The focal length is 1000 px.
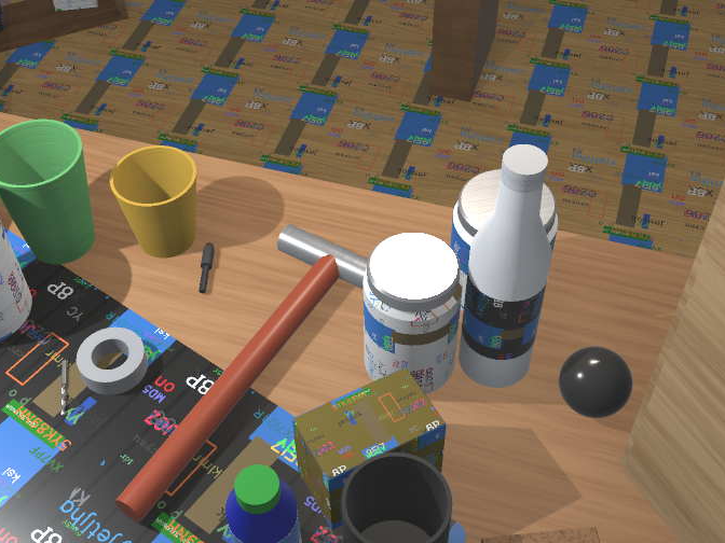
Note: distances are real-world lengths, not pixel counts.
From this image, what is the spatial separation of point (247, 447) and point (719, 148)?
1.554 m

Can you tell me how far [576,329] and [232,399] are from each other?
302mm

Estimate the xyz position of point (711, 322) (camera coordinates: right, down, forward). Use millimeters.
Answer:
(209, 31, 612)

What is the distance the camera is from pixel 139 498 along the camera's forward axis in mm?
746

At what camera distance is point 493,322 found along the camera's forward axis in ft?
2.532

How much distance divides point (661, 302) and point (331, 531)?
1.183ft

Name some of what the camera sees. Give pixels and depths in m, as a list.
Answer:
- cup (49, 203): 0.856 m
- plug (206, 265): 0.915 m
- box (365, 435): 0.718 m

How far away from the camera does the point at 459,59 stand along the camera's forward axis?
2.088 metres

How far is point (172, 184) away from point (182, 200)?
6.6cm

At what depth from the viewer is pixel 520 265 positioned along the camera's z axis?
725 millimetres

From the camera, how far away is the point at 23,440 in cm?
80.7

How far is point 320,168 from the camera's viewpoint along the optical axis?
204.1 cm

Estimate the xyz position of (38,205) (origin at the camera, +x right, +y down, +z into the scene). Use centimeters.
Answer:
(-27.9, -5.7, 85.4)

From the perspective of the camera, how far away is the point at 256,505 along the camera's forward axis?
0.655 metres

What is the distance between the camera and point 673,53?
2266 millimetres
